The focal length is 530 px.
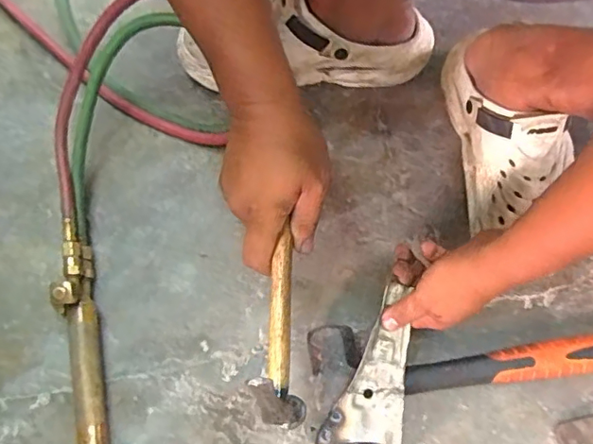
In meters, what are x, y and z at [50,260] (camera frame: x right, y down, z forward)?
(-0.281, 0.046, 0.632)

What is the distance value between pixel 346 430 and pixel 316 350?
0.082m

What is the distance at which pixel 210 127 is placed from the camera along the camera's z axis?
0.681 meters

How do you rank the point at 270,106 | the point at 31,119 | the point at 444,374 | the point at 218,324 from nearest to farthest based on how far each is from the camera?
1. the point at 270,106
2. the point at 444,374
3. the point at 218,324
4. the point at 31,119

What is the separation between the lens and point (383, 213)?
62.9cm

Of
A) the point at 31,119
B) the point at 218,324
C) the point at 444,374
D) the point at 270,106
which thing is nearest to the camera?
the point at 270,106

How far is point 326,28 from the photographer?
612 mm

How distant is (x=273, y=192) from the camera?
0.428 metres

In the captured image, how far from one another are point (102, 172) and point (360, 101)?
32.9cm

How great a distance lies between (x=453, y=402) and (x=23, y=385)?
46.0cm

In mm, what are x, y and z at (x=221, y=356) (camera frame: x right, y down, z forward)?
(-81, 149, 582)

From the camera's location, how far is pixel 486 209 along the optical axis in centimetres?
58.4

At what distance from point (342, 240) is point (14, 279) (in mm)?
373

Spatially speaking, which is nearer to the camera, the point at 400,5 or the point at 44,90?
the point at 400,5

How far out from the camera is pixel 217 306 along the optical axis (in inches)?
23.70

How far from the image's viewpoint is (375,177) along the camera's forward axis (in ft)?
2.116

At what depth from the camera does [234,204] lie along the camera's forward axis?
442 mm

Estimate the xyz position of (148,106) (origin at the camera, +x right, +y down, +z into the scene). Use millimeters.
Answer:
(-184, -144, 700)

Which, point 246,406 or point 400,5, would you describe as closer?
point 246,406

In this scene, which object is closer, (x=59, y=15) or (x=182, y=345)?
(x=182, y=345)

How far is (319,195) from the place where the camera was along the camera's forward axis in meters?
0.442

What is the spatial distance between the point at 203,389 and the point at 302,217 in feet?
0.797

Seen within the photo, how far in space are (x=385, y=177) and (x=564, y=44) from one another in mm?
232
